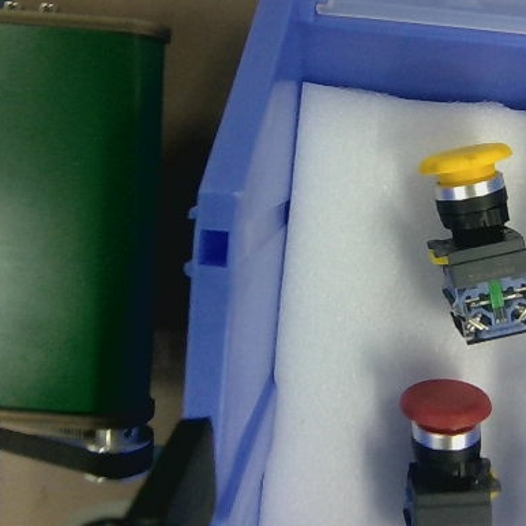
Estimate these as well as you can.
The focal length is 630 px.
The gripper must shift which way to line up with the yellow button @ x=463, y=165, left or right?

Right

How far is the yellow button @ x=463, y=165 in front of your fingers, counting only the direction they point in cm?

10.1 cm

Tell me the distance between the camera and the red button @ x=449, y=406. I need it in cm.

26.2 cm

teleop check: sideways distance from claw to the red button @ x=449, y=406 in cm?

Right 2.6 cm

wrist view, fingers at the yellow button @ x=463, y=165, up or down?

Up

